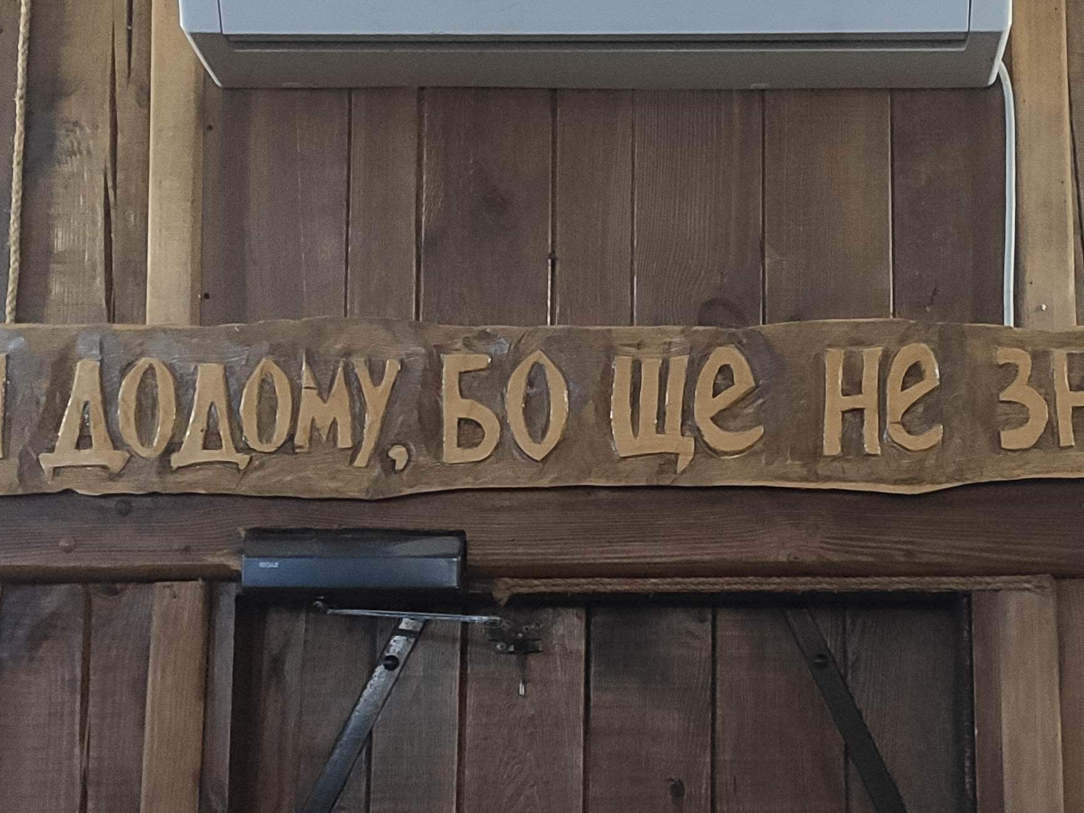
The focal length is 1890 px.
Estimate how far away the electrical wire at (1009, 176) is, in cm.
219.6
